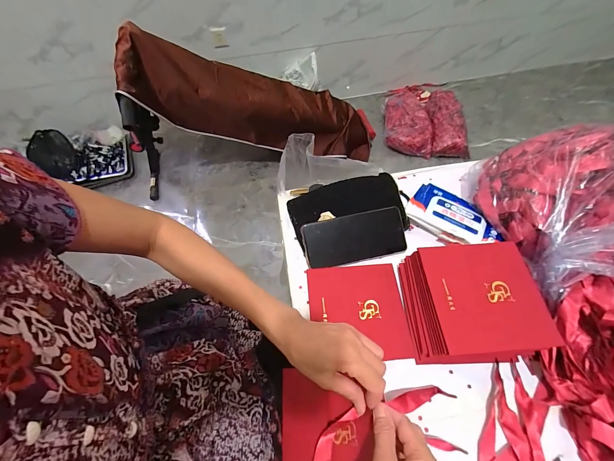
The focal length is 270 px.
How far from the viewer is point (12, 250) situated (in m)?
0.203

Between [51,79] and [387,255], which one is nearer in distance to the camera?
[387,255]

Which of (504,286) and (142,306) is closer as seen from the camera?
(504,286)

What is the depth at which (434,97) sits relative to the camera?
5.316 feet

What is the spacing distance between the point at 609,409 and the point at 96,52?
6.916 feet

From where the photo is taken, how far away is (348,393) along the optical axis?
302mm

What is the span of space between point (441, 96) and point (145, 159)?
183.0cm

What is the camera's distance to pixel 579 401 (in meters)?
0.318

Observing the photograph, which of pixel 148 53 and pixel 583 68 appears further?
pixel 583 68

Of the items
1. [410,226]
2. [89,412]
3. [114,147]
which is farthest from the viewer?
[114,147]

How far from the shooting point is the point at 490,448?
0.322m

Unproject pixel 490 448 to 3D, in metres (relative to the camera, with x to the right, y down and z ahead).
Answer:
(0.219, 0.260, 0.322)

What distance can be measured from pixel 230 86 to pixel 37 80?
1.075m

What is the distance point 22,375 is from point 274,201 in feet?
4.414

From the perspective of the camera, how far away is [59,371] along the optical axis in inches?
7.68

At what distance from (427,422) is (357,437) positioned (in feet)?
0.313

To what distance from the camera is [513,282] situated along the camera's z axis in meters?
0.358

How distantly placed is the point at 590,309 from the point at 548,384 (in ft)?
0.365

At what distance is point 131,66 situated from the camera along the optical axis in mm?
1150

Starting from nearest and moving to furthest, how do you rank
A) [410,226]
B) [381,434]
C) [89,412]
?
1. [89,412]
2. [381,434]
3. [410,226]

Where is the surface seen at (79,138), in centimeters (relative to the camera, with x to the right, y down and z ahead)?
(-131.7, -53.3, 156.5)

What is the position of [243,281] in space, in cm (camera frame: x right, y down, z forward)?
(-8.0, 6.3, 33.9)

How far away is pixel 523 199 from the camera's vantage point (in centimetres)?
41.3
